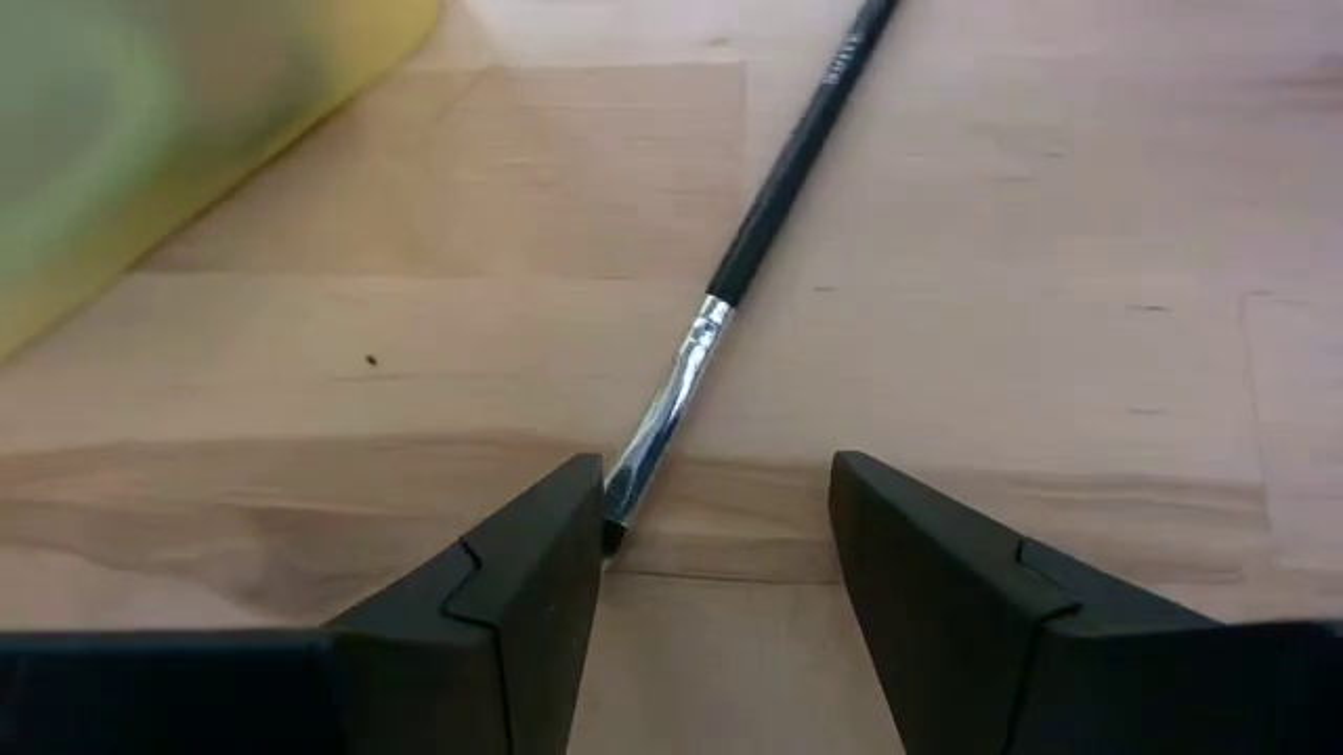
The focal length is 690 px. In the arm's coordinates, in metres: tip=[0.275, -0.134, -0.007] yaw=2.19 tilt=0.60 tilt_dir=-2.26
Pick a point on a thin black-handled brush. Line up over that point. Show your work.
Thin black-handled brush: at (636, 464)
Going straight down, the gripper lands at: (739, 493)
Offset right in the picture ≈ -0.017 m
Offset up in the picture ≈ 0.005 m
Picture right, in the arm's axes = (cos(yaw), sin(yaw)) = (cos(2.19), sin(2.19)) = (-0.580, 0.814)
Picture up, in the arm's axes = (-sin(yaw), cos(yaw)) = (-0.814, -0.580)
Move = offset right · picture right + offset up · picture up = -0.017 · (-0.580, 0.814) + 0.005 · (-0.814, -0.580) = (0.006, -0.017) m
Target = tip + move = (0.275, -0.134) + (0.006, -0.017) = (0.281, -0.151) m
Length of the move = √(0.006² + (-0.017)²) = 0.018 m
Lined up to begin with (within 0.02 m)? 0.018 < 0.02, so yes
